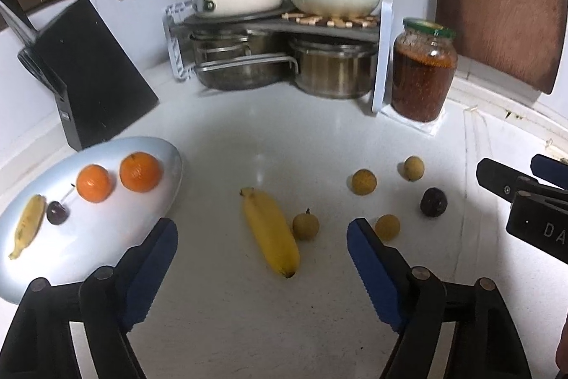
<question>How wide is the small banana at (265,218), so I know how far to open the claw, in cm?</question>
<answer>I'd estimate 2.9cm.</answer>
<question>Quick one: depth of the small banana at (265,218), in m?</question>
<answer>Its depth is about 0.210m.</answer>
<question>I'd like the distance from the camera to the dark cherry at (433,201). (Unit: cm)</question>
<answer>Approximately 20.6cm.</answer>
